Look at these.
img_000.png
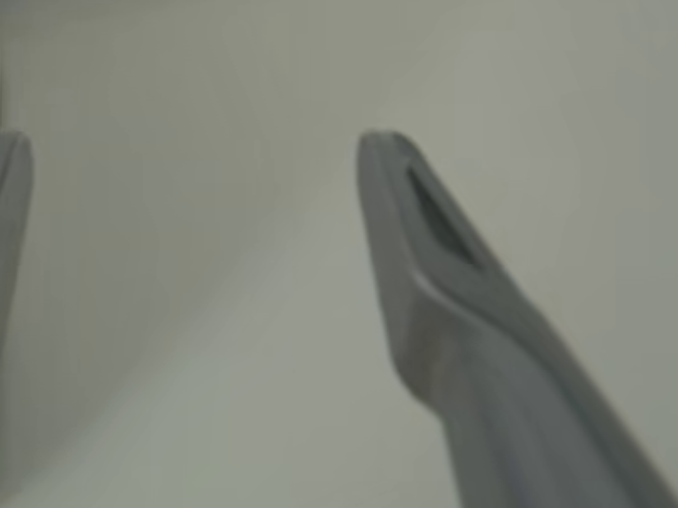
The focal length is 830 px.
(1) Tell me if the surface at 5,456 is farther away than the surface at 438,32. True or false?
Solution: False
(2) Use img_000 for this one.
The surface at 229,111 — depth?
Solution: Roughly 30.5 inches
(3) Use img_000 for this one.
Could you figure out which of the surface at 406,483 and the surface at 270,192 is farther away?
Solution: The surface at 270,192
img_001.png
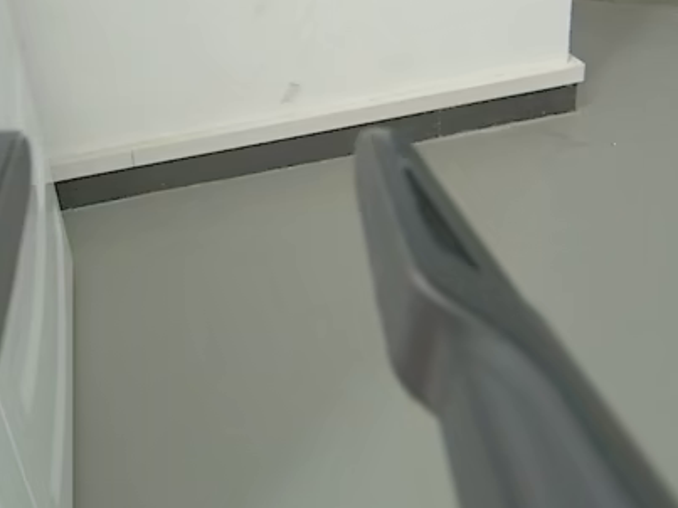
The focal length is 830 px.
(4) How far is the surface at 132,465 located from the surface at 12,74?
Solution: Roughly 14.9 inches
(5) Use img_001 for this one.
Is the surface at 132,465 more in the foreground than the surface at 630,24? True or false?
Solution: True
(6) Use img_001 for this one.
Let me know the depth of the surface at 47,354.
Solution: Roughly 27.8 inches
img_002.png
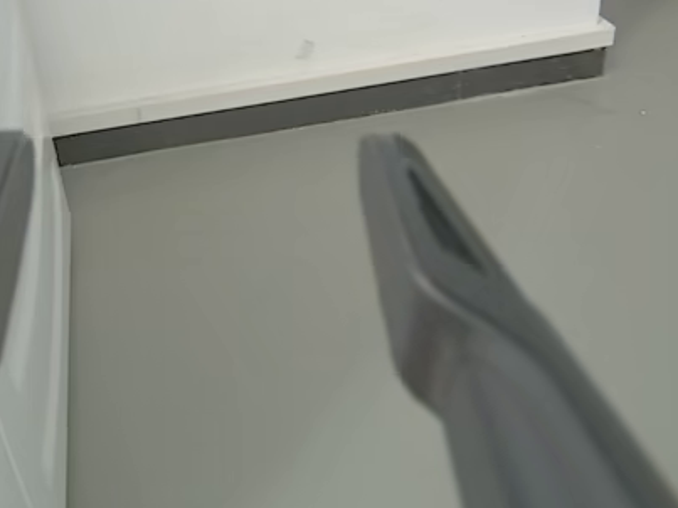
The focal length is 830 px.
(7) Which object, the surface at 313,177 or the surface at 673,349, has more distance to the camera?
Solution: The surface at 313,177
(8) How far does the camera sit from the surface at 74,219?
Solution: Roughly 36.9 inches
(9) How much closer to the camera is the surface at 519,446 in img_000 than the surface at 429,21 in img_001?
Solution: 37.6 inches
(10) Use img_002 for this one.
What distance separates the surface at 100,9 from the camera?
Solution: Roughly 35.1 inches
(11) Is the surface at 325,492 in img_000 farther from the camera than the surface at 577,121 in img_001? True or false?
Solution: False
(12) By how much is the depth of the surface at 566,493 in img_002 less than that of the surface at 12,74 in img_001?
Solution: 26.5 inches
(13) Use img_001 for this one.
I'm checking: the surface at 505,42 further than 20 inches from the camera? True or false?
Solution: True
